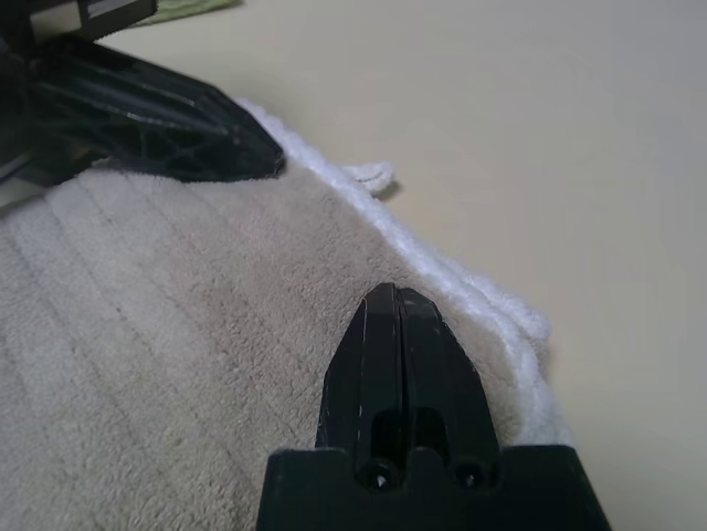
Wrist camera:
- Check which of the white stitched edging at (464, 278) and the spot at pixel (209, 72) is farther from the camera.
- From the camera's viewpoint, the farther of the white stitched edging at (464, 278) and the spot at pixel (209, 72) is the spot at pixel (209, 72).
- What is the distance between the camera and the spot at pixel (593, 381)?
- From where the picture was taken, the spot at pixel (593, 381) is about 13.7 centimetres away.
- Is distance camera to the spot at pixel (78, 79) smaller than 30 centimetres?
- yes
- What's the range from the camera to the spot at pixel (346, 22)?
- Relative to the camera, the spot at pixel (346, 22) sits at a depth of 31.7 centimetres.
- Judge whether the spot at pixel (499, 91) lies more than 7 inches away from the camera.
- yes
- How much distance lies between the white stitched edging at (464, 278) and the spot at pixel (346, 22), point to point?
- Measured point to point, the white stitched edging at (464, 278) and the spot at pixel (346, 22) are 23.8 centimetres apart.
